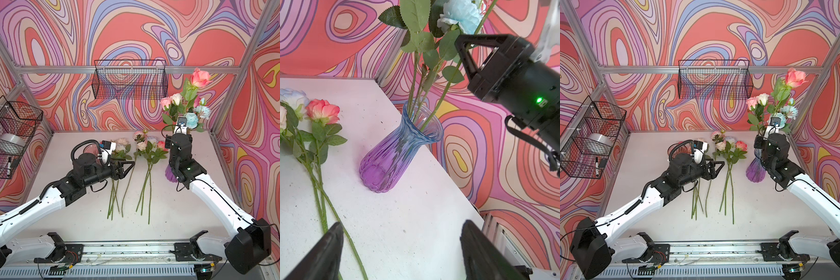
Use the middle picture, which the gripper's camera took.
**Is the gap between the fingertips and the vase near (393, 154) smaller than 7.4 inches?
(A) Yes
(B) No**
(B) No

